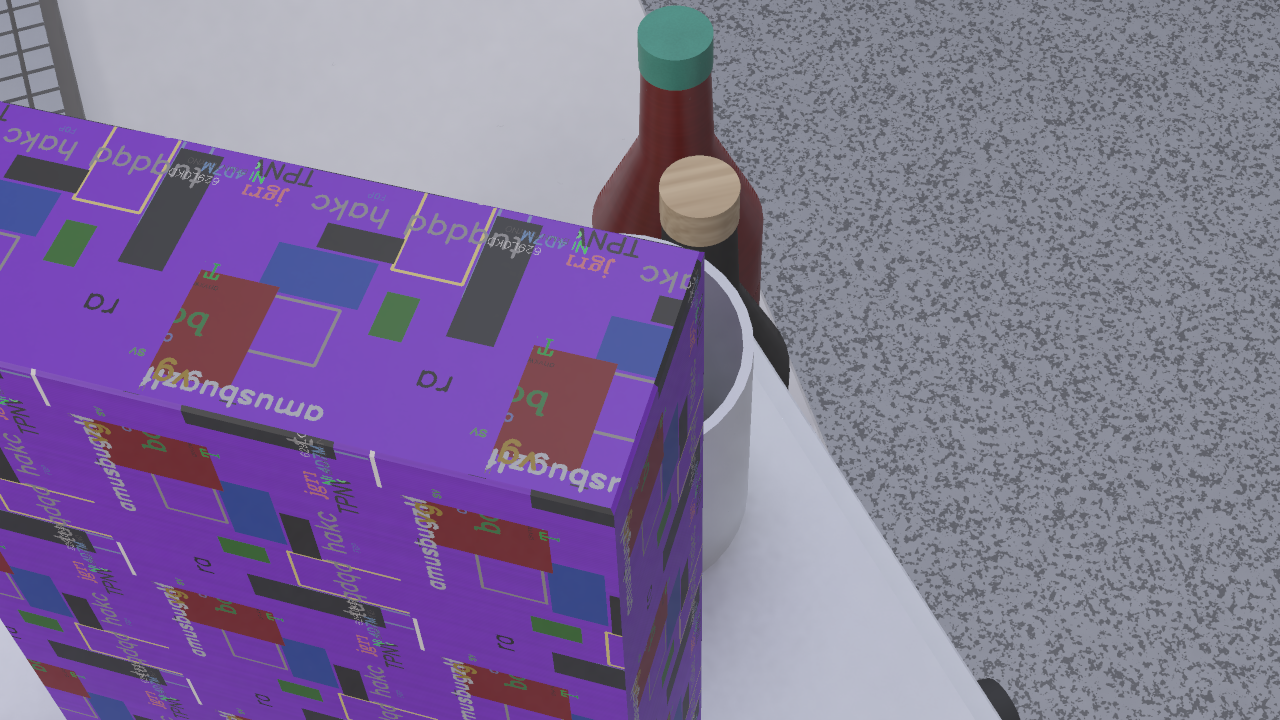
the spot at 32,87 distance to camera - 112.1 cm
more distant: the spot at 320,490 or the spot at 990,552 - The spot at 990,552
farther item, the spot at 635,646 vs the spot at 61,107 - The spot at 61,107
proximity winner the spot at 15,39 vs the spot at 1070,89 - The spot at 15,39
